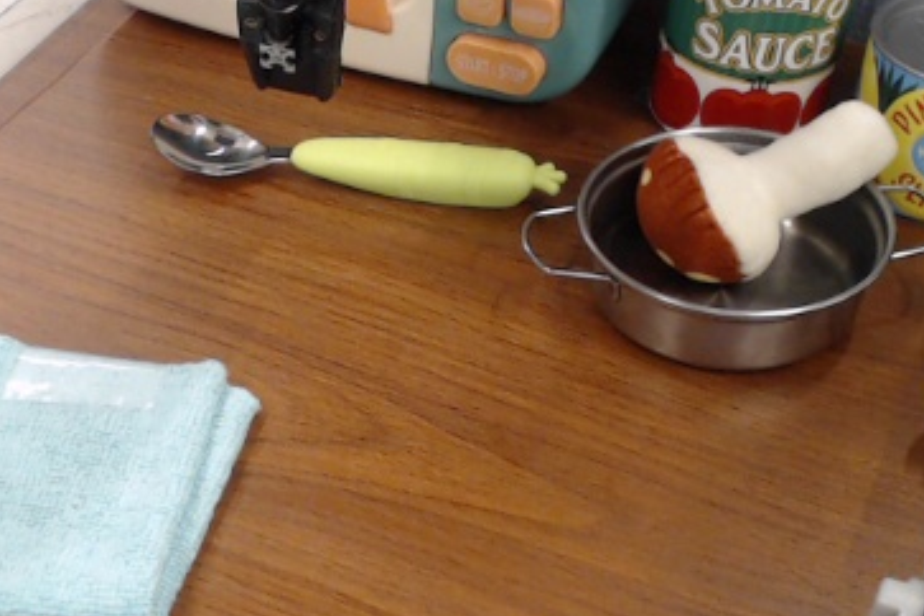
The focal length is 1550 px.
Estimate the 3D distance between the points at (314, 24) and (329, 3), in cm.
0.7
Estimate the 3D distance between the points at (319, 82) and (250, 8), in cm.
3.8
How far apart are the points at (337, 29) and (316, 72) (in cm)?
3.0
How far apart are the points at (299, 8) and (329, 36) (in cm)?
1.4
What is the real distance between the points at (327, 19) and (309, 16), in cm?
0.5
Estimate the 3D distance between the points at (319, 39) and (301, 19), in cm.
0.9
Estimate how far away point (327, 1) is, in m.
0.444
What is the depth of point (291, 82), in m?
0.487
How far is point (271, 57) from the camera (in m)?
0.448
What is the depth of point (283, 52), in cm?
44.4
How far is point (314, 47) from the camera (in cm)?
45.4
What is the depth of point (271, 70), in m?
0.483
